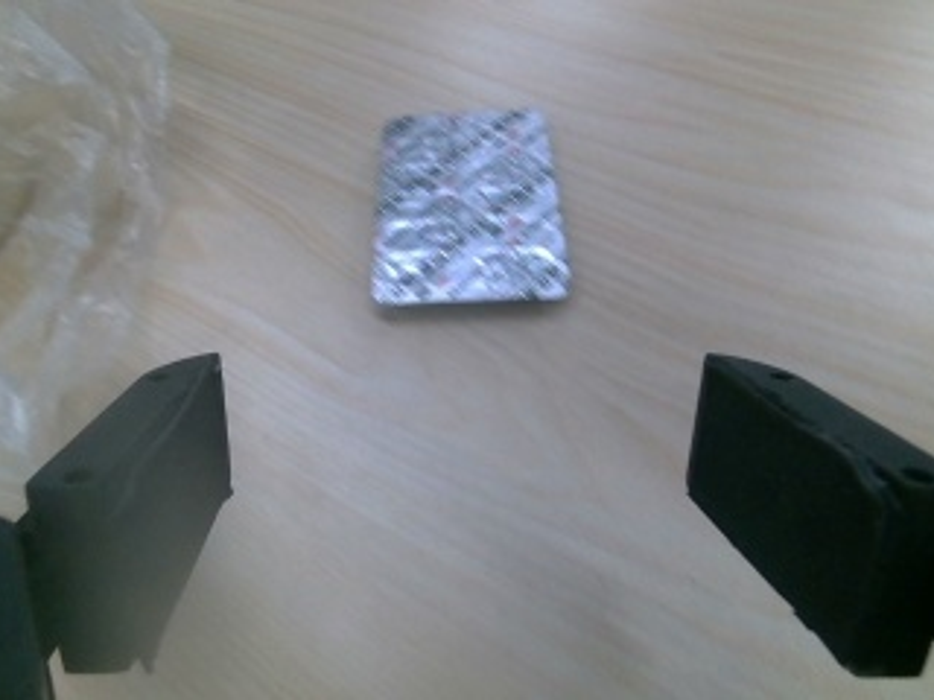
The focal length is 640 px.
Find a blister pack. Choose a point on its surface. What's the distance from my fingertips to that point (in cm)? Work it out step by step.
Where the fingertips would meet: at (451, 386), depth ≈ 11.2 cm
Blister pack: at (471, 211), depth ≈ 20.9 cm
Ahead = object depth − fingertip depth = 20.9 − 11.2 = 9.7 cm
Right of the fingertips ≈ 1.4 cm
Down from the fingertips ≈ -5.2 cm
Total distance = √(ahead² + right² + down²) = √(9.7² + 1.4² + (-5.2)²) = 11.1 cm
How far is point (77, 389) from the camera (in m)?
0.19
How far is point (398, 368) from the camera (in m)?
0.18
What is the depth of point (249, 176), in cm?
23.4
